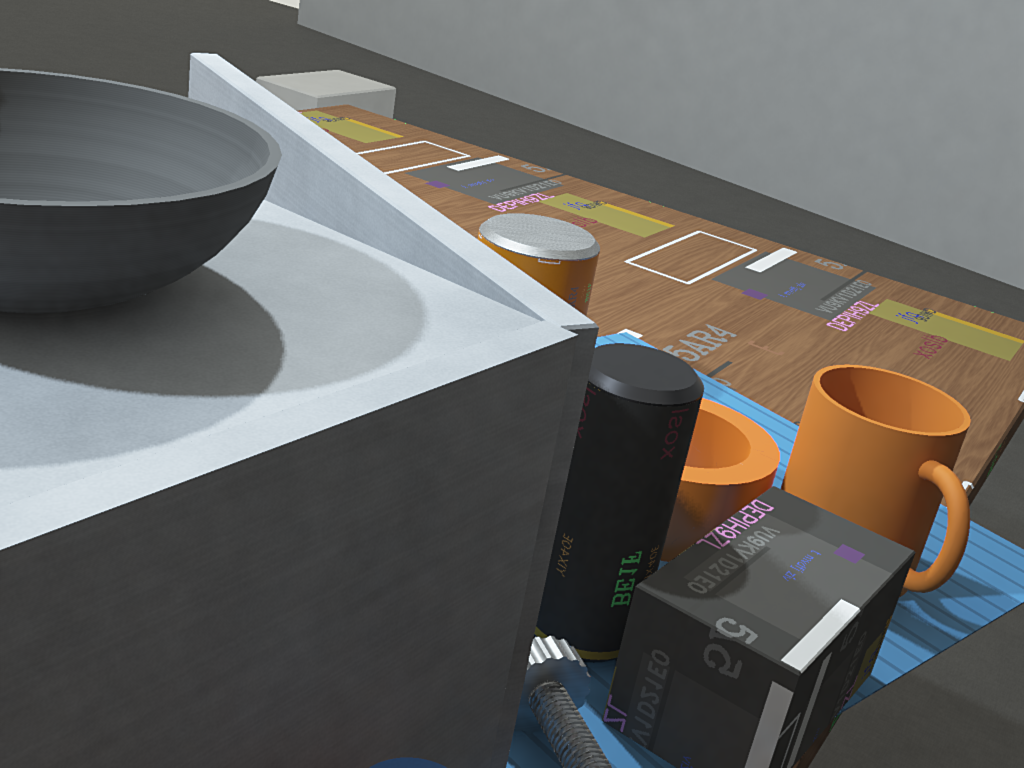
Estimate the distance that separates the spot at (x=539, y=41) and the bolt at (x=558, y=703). About 4.500 m.
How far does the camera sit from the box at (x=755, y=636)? About 0.432 m.
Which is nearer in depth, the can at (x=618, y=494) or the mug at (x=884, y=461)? The can.
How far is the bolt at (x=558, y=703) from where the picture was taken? About 0.445 m.
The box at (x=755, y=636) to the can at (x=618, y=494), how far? About 0.079 m.
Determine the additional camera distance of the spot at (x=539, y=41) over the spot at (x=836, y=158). About 0.790 m.
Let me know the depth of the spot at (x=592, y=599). About 0.494 m.
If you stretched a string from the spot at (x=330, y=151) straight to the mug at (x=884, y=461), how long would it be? About 0.299 m.
